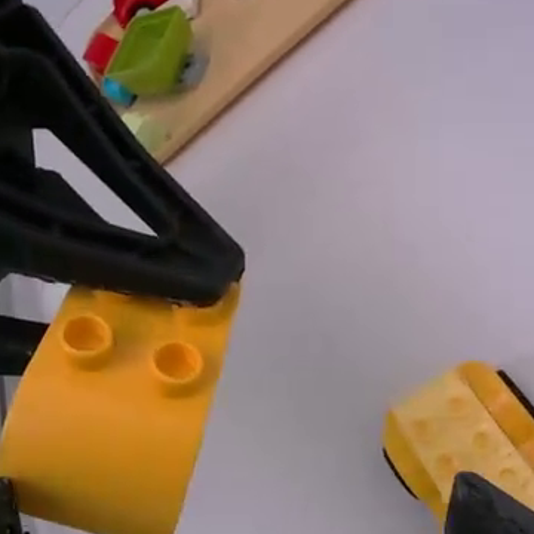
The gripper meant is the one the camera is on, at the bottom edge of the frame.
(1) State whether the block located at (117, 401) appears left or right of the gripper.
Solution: left
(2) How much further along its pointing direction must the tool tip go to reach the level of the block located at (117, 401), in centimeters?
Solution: 0.7 cm
